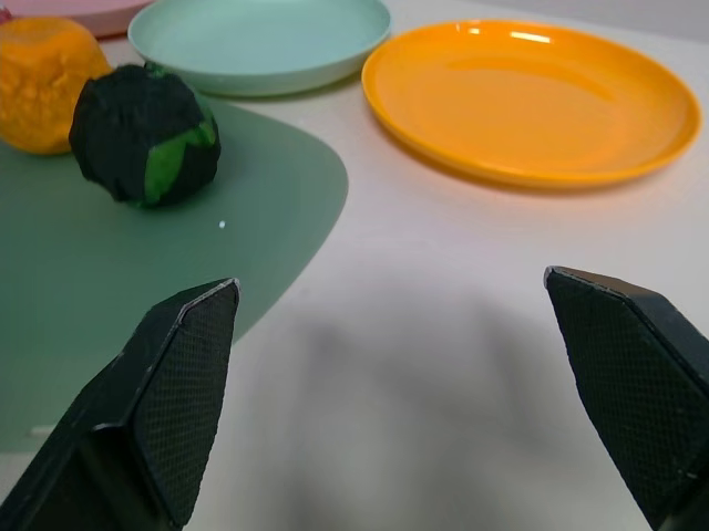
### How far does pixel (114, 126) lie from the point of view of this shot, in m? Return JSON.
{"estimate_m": 0.172}

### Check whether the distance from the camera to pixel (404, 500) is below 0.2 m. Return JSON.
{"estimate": true}

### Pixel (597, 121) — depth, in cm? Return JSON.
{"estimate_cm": 26.9}

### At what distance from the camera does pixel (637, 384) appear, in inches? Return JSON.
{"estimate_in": 2.8}

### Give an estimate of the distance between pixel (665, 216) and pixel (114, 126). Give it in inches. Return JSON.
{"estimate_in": 9.9}

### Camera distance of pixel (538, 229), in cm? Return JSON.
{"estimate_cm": 20.4}

